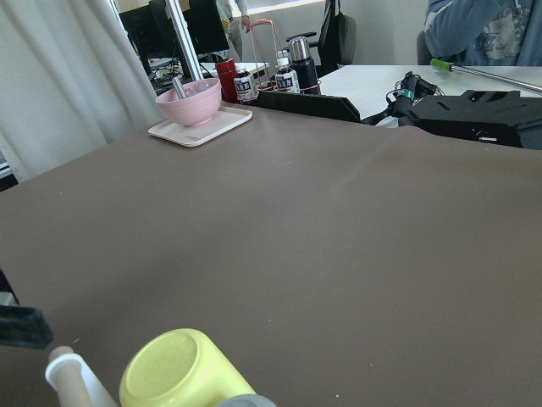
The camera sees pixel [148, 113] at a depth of 183.9 centimeters.
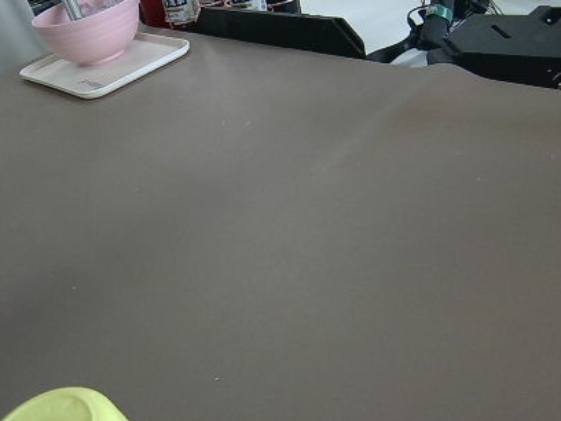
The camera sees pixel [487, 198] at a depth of 55.4 centimeters.
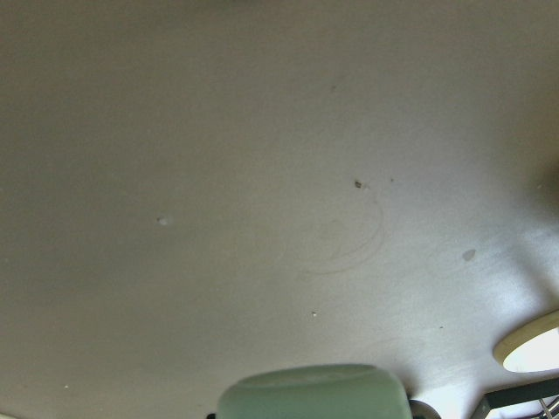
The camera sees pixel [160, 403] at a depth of 37.6 centimeters.
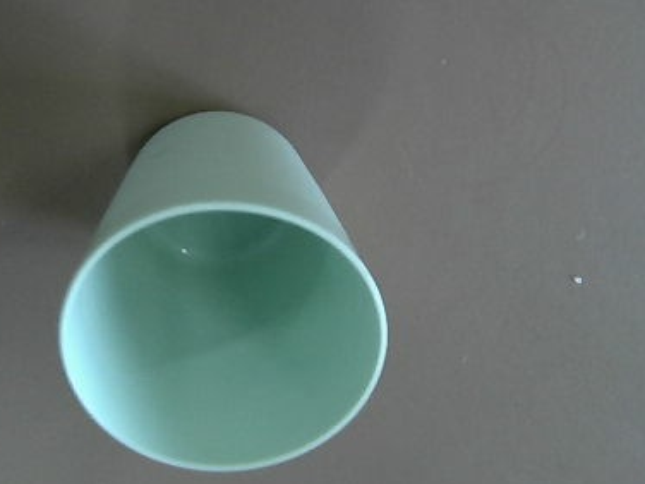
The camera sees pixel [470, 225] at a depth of 27.6 centimeters.
